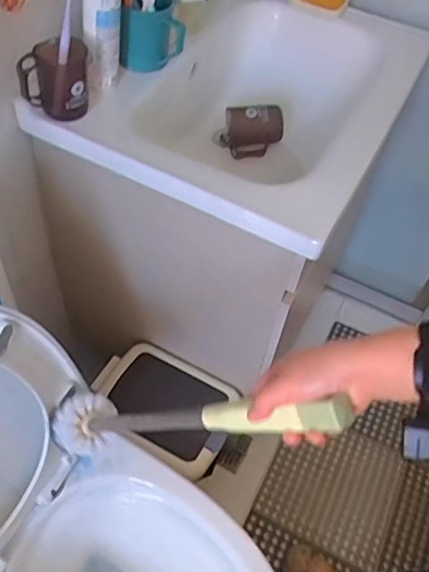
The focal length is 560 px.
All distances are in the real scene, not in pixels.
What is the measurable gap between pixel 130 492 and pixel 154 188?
51.0 cm

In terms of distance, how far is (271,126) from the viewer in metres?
0.992

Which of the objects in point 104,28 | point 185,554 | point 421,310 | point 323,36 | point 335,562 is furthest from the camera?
point 421,310

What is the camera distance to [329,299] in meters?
1.703

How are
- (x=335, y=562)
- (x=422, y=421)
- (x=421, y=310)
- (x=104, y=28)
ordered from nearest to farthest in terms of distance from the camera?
(x=422, y=421)
(x=104, y=28)
(x=335, y=562)
(x=421, y=310)

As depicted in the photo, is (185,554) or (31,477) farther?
(185,554)

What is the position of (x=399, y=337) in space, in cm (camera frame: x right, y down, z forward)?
(14.0, 3.9, 42.9)

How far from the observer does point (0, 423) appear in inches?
30.64

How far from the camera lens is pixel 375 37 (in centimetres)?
101.3

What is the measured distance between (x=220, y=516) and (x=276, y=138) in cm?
64.4

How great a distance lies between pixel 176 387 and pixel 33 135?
554 millimetres

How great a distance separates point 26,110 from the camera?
0.791 meters

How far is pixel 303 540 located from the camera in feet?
4.186

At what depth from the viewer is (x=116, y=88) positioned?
845mm

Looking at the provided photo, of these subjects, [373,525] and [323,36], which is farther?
[373,525]

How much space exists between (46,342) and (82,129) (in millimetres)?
308

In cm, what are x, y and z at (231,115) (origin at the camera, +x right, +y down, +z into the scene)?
(3.1, -30.8, 100.1)

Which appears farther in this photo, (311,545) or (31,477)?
(311,545)

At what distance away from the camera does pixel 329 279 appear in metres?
1.686

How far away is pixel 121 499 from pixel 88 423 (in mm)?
274

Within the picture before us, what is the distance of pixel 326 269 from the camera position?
1682 millimetres

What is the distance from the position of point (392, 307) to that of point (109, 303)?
35.96 inches

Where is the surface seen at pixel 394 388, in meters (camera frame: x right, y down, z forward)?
(0.137, 0.077, 0.433)
